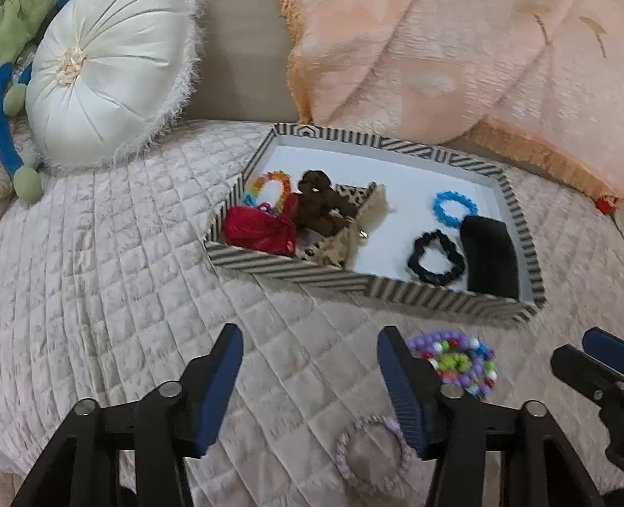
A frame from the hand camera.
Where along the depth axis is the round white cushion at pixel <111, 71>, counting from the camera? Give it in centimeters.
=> I'd say 31.6cm.
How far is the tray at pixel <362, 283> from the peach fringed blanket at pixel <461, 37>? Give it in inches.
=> It comes to 15.6in.
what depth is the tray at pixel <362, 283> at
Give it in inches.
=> Looks like 9.8in.
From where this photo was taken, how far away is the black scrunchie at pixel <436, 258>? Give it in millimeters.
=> It's 296mm away.
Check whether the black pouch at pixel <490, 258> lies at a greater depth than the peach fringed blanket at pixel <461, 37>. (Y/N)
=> N
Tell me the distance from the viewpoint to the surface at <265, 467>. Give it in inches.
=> It's 6.7in away.
